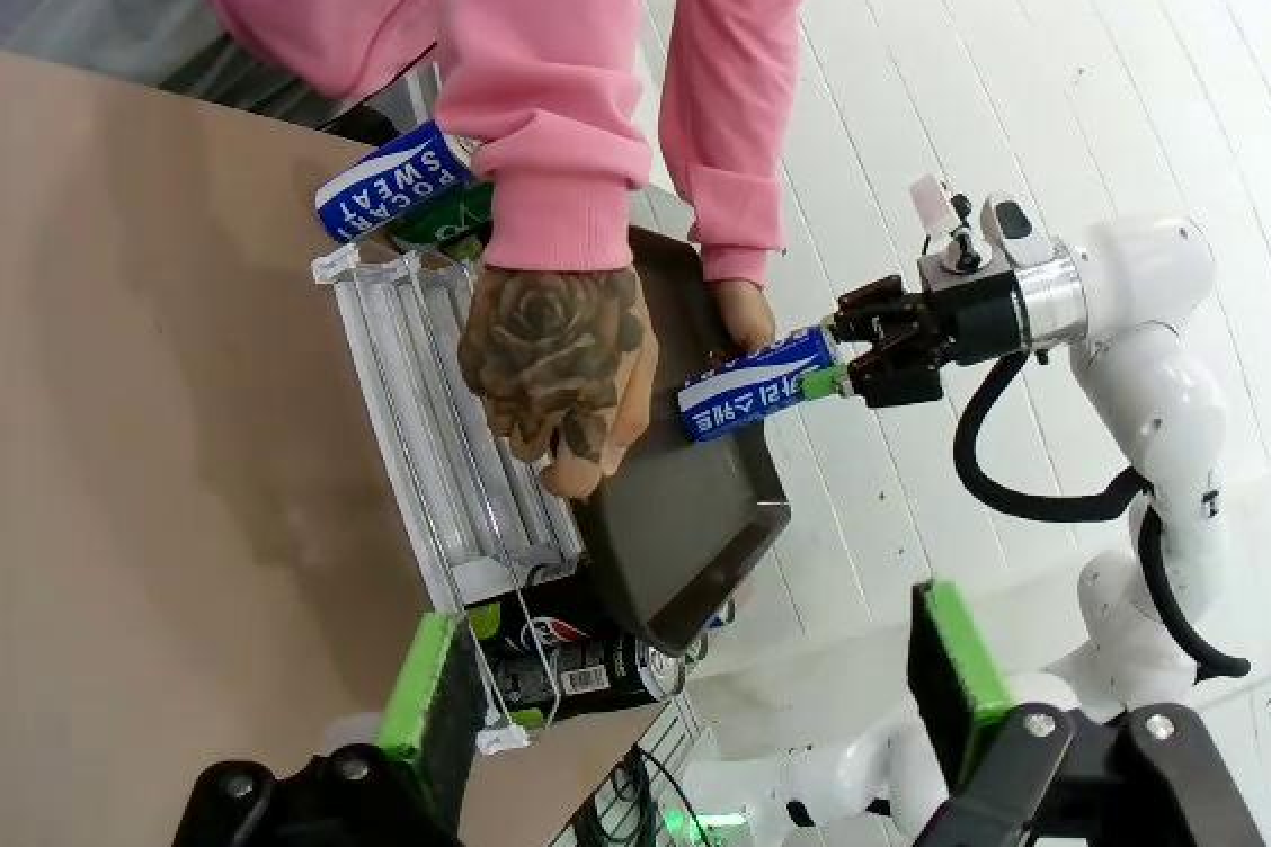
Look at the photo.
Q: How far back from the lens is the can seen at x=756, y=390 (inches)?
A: Depth: 25.0 in.
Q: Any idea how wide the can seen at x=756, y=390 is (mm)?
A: The can seen at x=756, y=390: about 50 mm.
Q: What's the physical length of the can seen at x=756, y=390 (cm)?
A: It measures roughly 13.2 cm.
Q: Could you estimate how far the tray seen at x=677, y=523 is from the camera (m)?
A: The camera is 0.633 m from the tray seen at x=677, y=523.
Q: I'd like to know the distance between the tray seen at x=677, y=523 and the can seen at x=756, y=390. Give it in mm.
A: About 121 mm apart.
